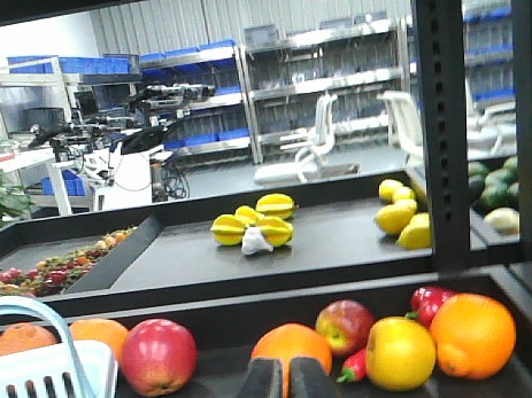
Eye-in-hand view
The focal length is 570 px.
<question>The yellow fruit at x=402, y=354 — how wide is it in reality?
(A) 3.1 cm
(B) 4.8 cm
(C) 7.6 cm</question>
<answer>C</answer>
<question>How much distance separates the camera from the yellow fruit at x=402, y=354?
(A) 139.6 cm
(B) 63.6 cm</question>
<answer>B</answer>
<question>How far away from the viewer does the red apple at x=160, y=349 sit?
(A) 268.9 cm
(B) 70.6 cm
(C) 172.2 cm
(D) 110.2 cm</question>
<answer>B</answer>
